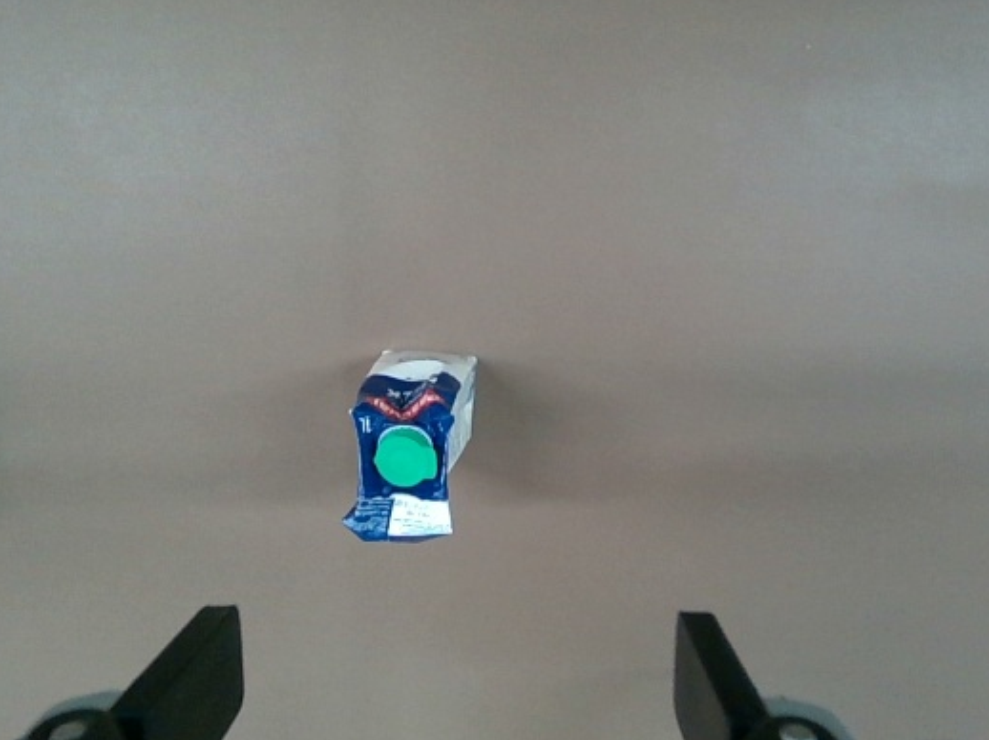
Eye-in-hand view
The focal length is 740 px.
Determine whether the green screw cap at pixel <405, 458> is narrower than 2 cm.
no
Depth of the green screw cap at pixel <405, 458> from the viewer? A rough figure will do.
41 cm
